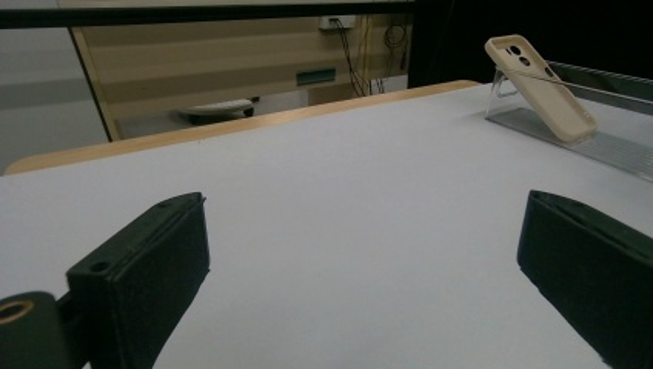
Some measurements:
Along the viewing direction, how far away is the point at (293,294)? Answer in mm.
Roughly 206mm

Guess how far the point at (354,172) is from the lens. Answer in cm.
Roughly 33.8cm

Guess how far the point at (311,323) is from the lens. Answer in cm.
Roughly 18.9cm

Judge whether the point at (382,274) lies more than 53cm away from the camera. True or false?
False

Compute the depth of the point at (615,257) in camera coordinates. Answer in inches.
Roughly 2.7in

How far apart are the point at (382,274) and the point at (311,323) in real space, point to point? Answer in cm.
Roughly 5.9cm

